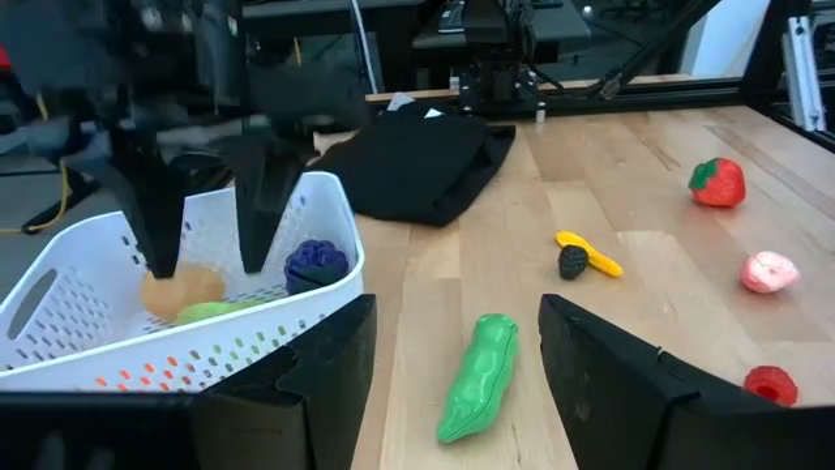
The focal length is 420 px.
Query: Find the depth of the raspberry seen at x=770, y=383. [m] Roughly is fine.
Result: 0.23 m
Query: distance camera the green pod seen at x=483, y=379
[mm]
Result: 232 mm
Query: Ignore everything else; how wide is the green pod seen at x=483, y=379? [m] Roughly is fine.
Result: 0.03 m
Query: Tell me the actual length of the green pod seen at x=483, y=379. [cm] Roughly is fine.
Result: 8 cm
